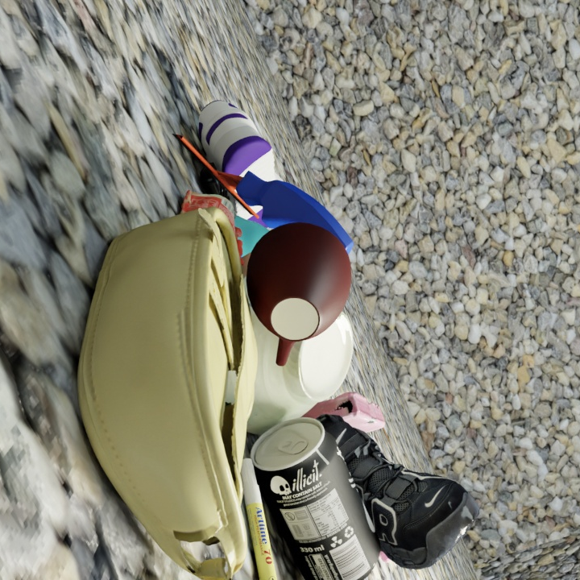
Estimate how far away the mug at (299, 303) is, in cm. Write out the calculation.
Opposite edges: (284, 224), (284, 365)
True size: about 11.2 cm
Size in the image = 365 - 224 = 141 px
Focal length: about 740 px
Distance = focal length * true size / size in the image = 740 * 11.2 / 141 = 58.8 cm
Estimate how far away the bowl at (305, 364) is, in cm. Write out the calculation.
Opposite edges: (251, 308), (250, 432)
True size: about 11.6 cm
Size in the image = sqrt((251 - 250)^2 + (432 - 308)^2) = 124 px
Distance = focal length * true size / size in the image = 740 * 11.6 / 124 = 69.2 cm
